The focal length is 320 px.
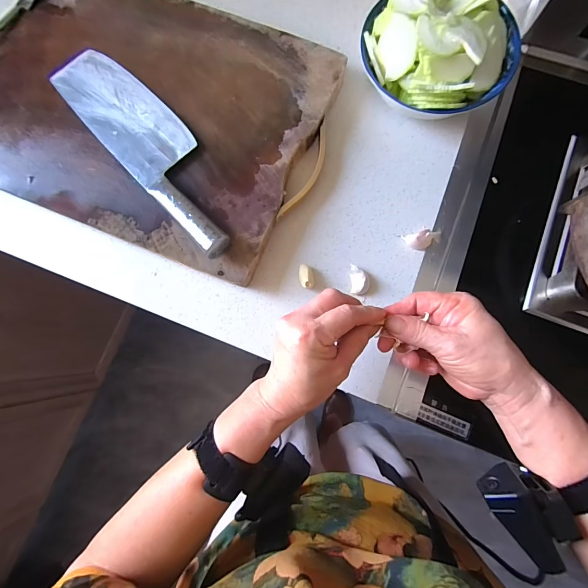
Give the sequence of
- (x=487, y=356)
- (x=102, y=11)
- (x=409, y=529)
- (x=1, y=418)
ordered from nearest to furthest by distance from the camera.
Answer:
(x=487, y=356) < (x=409, y=529) < (x=102, y=11) < (x=1, y=418)

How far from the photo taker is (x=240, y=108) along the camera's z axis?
1.271ft

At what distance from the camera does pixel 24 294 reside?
26.68 inches

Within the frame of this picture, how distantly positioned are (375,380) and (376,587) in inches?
7.32

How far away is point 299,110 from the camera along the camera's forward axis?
388mm

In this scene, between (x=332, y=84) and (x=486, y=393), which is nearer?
(x=486, y=393)

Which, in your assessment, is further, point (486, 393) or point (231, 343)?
point (231, 343)

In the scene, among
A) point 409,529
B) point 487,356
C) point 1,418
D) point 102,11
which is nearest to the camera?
point 487,356

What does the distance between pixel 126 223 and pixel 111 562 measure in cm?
31.4

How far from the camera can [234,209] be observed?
1.216 feet

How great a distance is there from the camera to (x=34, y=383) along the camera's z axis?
79.8 centimetres

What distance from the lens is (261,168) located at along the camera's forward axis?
0.38 metres

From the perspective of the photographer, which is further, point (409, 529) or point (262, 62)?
point (262, 62)

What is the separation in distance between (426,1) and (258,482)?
1.671ft

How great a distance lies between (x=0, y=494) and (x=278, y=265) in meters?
0.97

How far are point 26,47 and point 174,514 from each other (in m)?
0.57

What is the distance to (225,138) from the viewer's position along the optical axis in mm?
381

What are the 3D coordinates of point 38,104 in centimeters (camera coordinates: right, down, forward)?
(-31.0, -23.0, 39.7)

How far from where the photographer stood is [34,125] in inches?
15.52

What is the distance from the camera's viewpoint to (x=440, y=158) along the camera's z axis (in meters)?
0.41

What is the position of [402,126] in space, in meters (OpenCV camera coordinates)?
(0.139, -0.215, 0.418)

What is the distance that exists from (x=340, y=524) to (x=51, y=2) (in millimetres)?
712

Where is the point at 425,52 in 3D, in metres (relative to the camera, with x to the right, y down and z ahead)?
(0.139, -0.255, 0.345)
